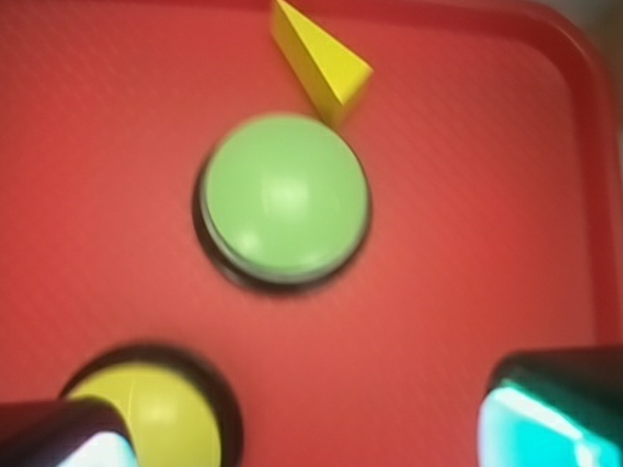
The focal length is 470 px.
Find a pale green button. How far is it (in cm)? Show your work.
Pixel: (285, 199)
Edges: (201, 199), (367, 199)
Apparent size = 367 − 201 = 166 px
Real size ≈ 7.7 cm
Depth = focal length × real size / apparent size = 470 × 7.7 / 166 = 21.8 cm
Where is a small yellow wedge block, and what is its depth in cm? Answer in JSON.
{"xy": [332, 75], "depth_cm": 22.9}
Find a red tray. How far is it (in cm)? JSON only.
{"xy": [40, 249], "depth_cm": 22.5}
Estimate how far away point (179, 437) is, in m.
0.196
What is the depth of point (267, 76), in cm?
25.2
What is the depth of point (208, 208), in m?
0.213
